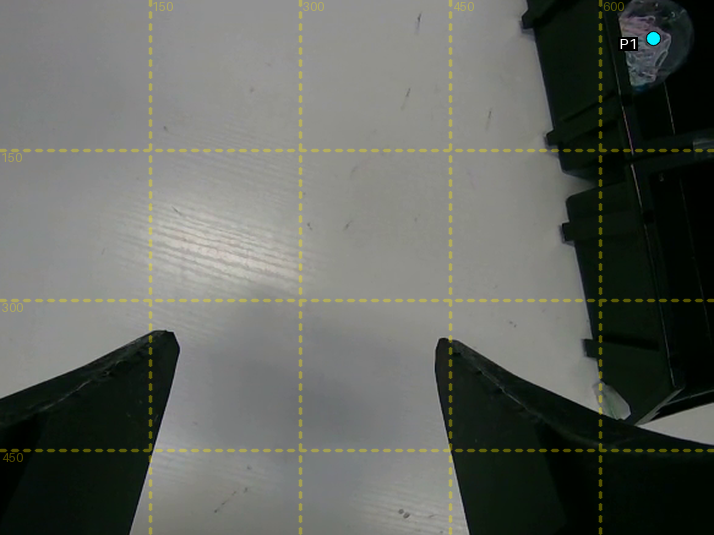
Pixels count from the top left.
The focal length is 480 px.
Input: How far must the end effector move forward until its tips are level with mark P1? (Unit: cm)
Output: About 25.5 cm
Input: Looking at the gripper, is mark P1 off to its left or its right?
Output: Right
